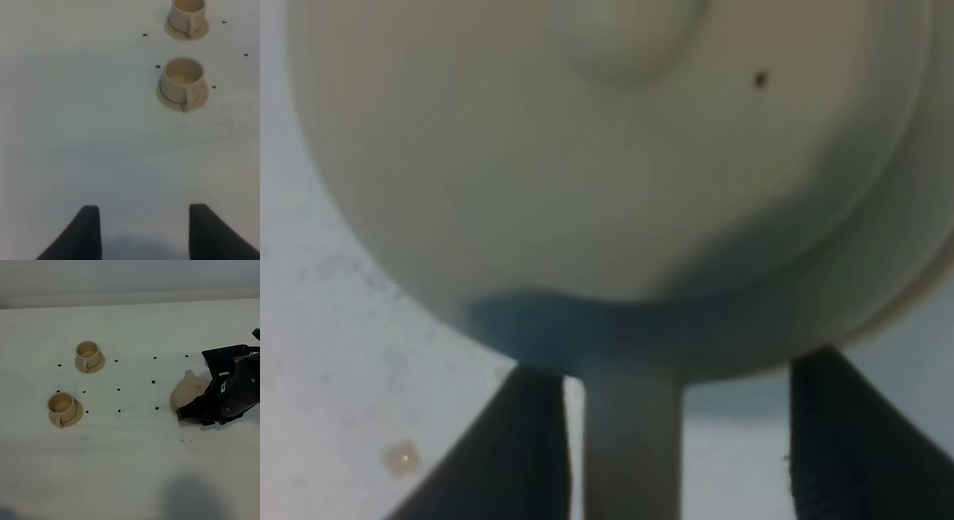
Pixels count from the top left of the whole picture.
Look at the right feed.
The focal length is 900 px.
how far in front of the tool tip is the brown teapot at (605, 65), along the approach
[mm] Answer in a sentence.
The forward distance from the fingertips along the gripper's axis to the brown teapot at (605, 65) is 16 mm.
